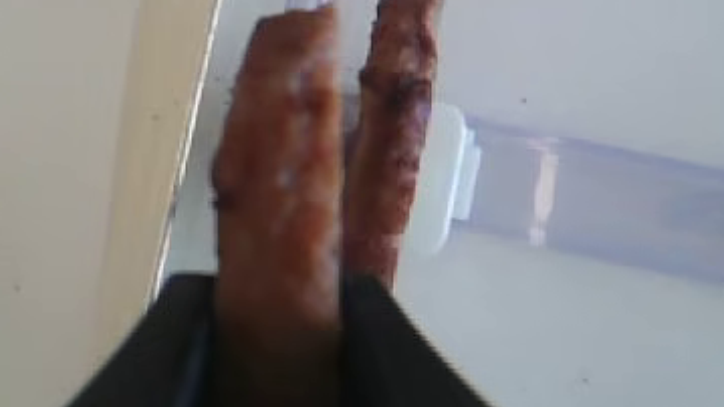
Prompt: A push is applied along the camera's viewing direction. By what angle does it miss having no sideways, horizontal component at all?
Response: 6 deg

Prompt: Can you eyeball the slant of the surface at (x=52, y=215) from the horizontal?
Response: 0 deg

